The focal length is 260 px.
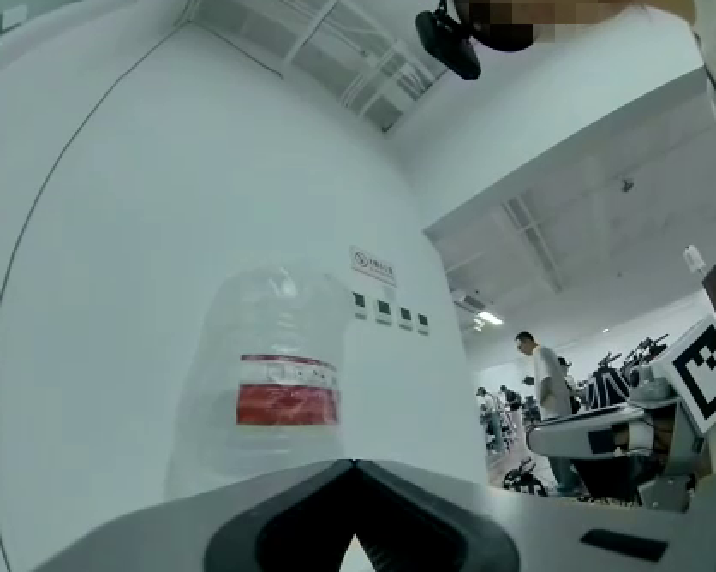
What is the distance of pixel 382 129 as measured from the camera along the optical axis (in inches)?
88.68

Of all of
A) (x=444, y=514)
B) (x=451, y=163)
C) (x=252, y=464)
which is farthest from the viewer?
(x=451, y=163)

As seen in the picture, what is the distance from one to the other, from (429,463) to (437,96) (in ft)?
8.39

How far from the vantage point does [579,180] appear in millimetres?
2700

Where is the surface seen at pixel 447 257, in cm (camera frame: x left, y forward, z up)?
(-137.9, 389.4, 45.9)

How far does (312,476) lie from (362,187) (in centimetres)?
144.0

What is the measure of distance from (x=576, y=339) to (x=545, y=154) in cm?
492.5

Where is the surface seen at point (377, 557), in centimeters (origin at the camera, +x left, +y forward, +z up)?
(-0.8, 6.9, -10.8)

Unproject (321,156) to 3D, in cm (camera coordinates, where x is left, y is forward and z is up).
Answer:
(18.2, 125.3, 65.0)

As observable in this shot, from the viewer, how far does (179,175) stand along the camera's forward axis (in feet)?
2.16

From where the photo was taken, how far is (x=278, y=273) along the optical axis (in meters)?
0.43

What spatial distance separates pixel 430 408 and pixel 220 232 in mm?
985

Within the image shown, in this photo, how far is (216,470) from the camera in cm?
27.1

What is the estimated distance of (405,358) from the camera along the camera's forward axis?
983 mm

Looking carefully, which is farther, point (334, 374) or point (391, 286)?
point (391, 286)

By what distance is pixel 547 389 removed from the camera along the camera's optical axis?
208.0 centimetres

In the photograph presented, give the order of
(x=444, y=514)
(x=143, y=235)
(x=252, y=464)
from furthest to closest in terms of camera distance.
(x=143, y=235)
(x=252, y=464)
(x=444, y=514)

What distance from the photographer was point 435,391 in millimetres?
1029

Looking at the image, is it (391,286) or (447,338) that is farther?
(447,338)

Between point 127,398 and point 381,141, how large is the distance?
225.6cm

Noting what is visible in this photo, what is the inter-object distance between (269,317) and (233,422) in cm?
16.2

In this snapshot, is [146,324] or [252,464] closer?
[252,464]

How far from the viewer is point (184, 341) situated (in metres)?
0.49
